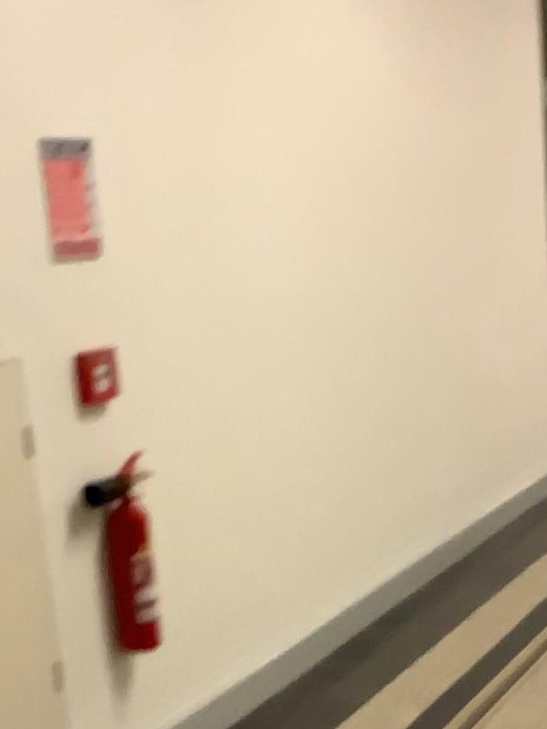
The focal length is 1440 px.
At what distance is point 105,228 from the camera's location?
3.85 meters

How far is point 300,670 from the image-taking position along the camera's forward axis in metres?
4.62

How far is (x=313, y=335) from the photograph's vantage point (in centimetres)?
487

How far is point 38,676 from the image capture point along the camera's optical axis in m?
3.51

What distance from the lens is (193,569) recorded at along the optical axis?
4223 mm

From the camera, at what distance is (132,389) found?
3.96 metres

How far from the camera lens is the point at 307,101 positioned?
16.1 ft

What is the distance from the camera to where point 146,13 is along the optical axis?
407 centimetres

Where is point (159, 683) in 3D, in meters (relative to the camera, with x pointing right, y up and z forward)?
(-0.32, -0.90, 4.00)

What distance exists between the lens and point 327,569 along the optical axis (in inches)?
193
